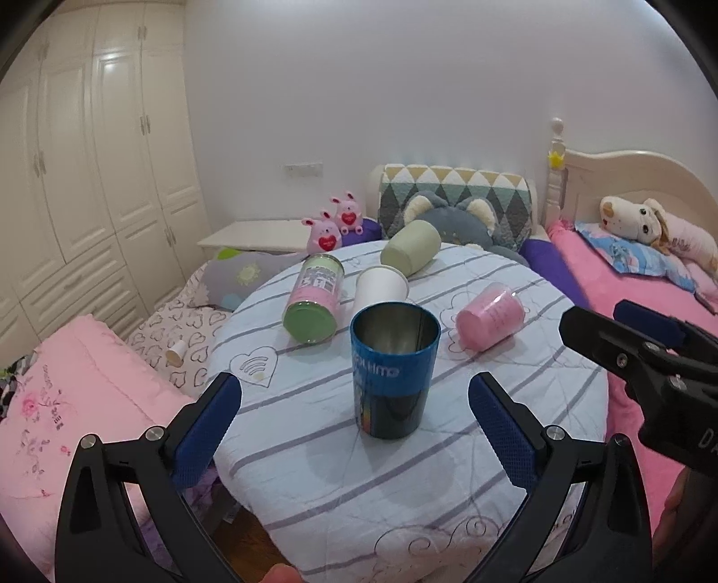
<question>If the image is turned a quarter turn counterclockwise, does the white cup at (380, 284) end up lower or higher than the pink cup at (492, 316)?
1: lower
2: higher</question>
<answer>1</answer>
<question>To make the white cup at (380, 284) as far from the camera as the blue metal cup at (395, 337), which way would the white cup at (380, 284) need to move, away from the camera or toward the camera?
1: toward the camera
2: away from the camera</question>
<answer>1</answer>
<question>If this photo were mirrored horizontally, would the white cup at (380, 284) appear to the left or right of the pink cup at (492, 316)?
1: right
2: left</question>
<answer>1</answer>
